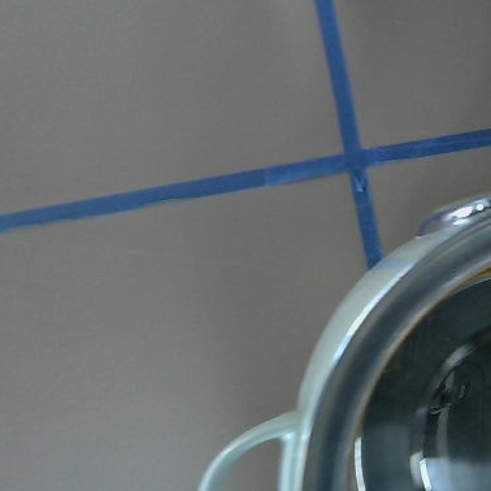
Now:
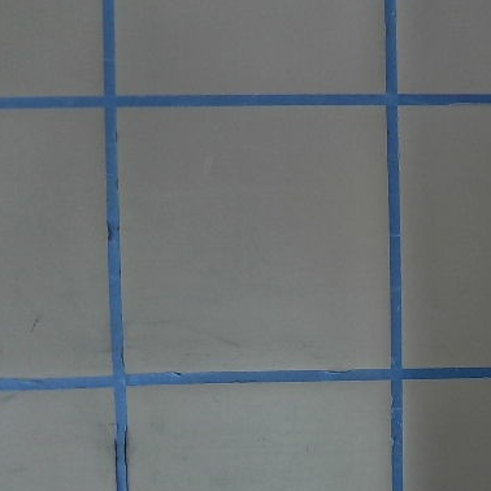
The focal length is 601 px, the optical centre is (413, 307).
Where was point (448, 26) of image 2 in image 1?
out of view
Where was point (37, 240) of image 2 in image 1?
out of view
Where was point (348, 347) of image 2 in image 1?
out of view
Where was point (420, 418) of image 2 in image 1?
out of view
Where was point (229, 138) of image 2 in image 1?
out of view
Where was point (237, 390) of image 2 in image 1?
out of view
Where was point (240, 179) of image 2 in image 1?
out of view
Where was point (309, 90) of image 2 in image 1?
out of view
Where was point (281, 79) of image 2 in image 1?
out of view
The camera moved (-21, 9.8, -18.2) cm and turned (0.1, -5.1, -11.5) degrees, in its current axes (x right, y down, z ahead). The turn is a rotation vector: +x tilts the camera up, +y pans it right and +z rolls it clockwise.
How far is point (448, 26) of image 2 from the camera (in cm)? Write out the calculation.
Match in image 1: out of view, so can't triangulate
Depth by eye ≈ 51.9 cm
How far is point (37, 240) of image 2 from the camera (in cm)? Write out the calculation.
Match in image 1: out of view, so can't triangulate
Depth by eye ≈ 51.4 cm
